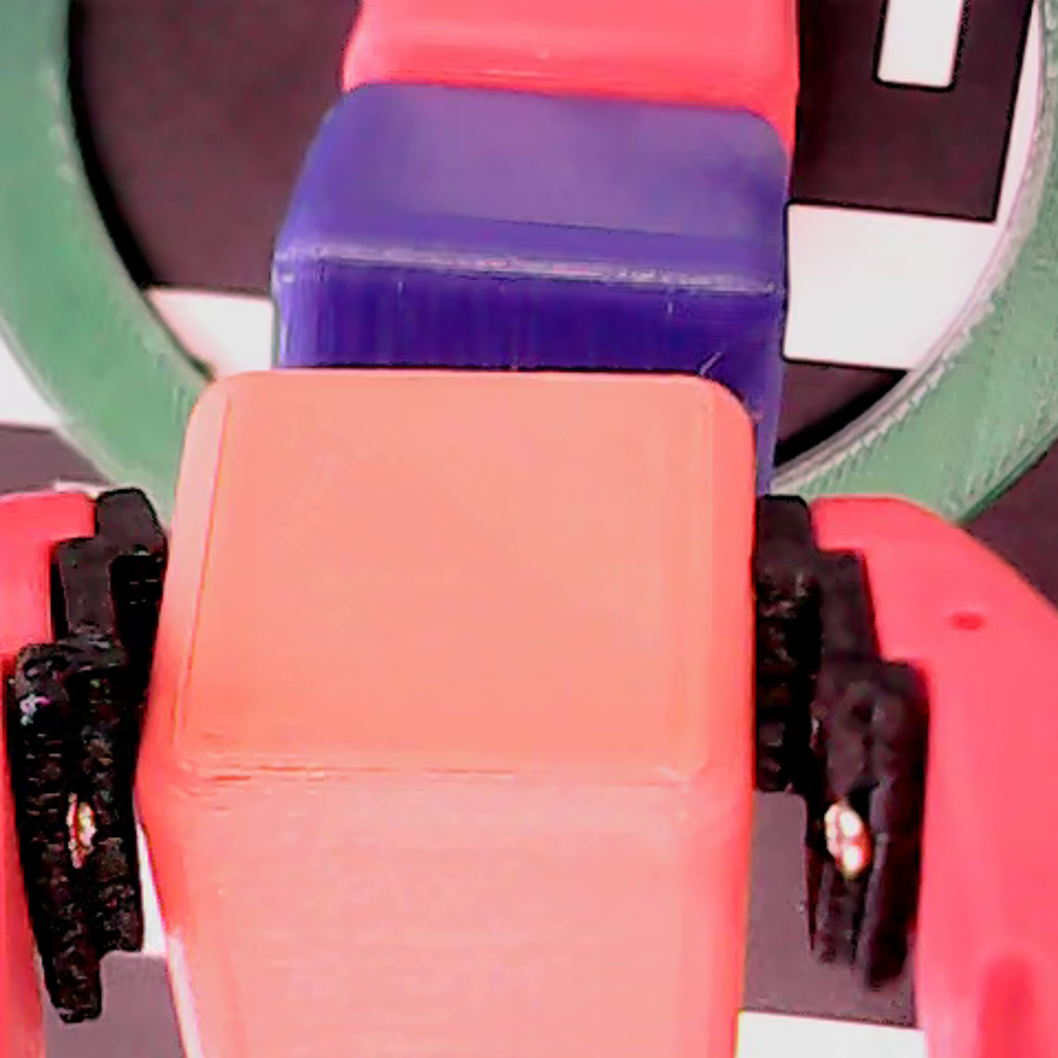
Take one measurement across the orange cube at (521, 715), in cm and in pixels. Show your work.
Actual size ≈ 4.4 cm
Edges: (151, 713), (750, 717)
Size in pixels = √((750 − 151)² + (717 − 713)²) = 599 px
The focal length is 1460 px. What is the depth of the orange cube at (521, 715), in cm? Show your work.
Distance = focal length × actual size / size in pixels = 1460 × 4.4 / 599 = 10.7 cm
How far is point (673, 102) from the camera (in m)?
0.153
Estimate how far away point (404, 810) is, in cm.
10.1
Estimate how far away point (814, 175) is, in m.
0.189
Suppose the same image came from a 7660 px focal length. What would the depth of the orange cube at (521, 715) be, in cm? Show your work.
Distance = focal length × actual size / size in pixels = 7660 × 4.4 / 599 = 56.3 cm
